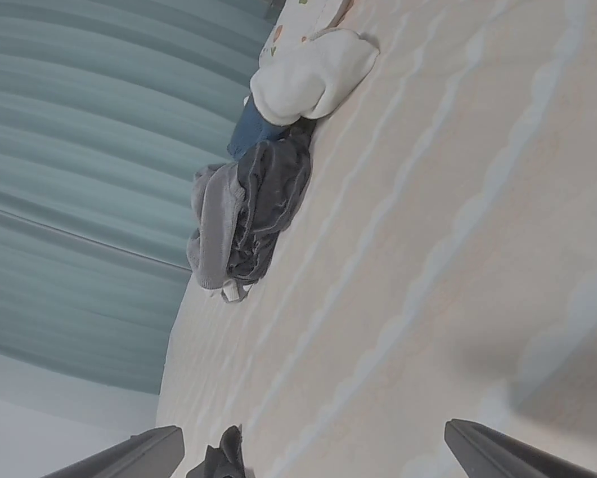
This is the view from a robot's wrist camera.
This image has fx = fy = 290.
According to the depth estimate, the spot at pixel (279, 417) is 25cm from the camera.
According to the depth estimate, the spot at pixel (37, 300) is 175cm from the camera.
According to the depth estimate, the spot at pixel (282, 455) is 22cm from the camera.
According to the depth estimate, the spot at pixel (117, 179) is 156cm from the camera.
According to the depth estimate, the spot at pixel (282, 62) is 36cm from the camera.
